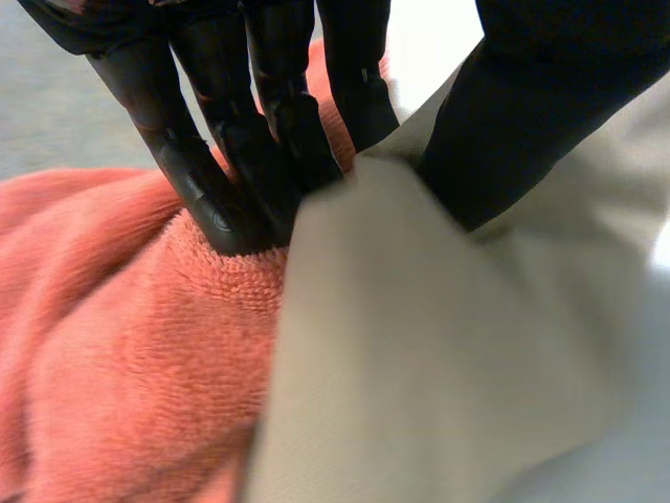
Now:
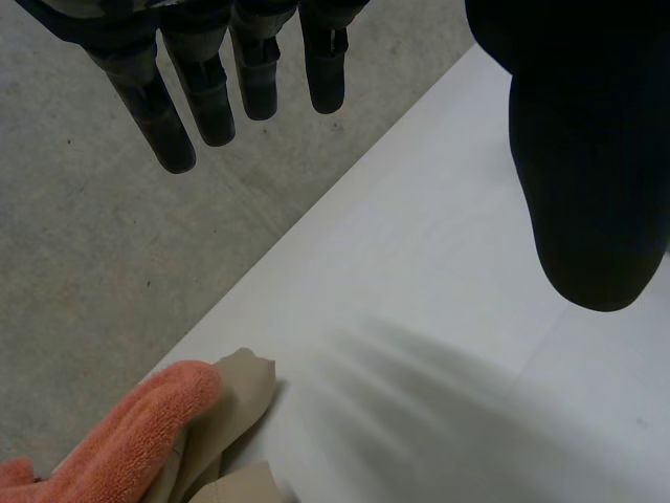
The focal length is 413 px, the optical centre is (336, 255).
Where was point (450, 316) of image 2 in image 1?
out of view
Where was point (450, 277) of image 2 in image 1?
out of view
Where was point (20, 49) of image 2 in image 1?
out of view
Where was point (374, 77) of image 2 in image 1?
out of view
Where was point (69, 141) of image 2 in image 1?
out of view
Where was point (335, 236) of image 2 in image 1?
out of view
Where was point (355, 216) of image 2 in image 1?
out of view
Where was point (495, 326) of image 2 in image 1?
out of view
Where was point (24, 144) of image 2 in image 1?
out of view
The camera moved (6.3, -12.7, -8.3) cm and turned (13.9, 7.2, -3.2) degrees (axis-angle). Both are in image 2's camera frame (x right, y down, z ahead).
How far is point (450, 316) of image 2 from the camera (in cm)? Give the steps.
Match in image 1: out of view, so can't triangulate
Depth by eye ≈ 29.1 cm
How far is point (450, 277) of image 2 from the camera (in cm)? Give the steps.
Match in image 1: out of view, so can't triangulate
Depth by eye ≈ 32.4 cm
